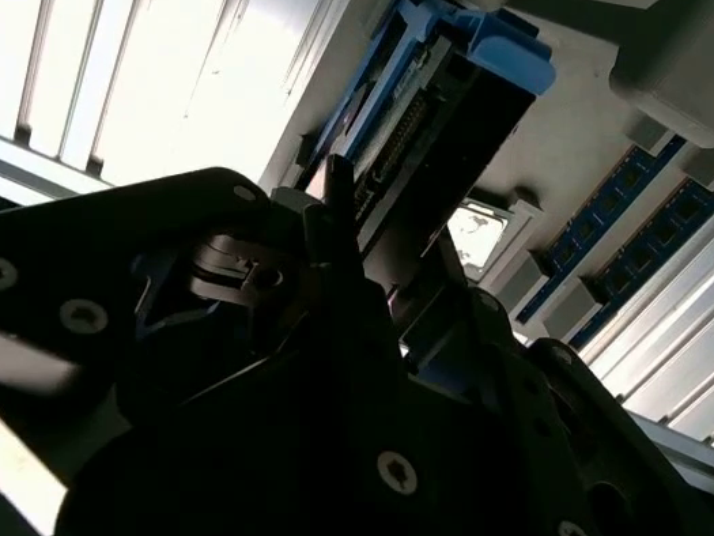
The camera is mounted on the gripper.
Q: Estimate how far from the lens the surface at (74, 438) is.
A: 0.065 metres
Q: Which sits further from the lens, the surface at (25, 354) or the surface at (153, 38)?
A: the surface at (153, 38)
Q: For the log: distance between the surface at (153, 38) and the surface at (431, 248)?
A: 0.192 metres
Q: Which has more distance from the camera: the surface at (362, 389) or the surface at (431, 248)?
A: the surface at (431, 248)
Q: If you measured from the camera, would the surface at (370, 433) or the surface at (240, 114) be closer?
A: the surface at (370, 433)
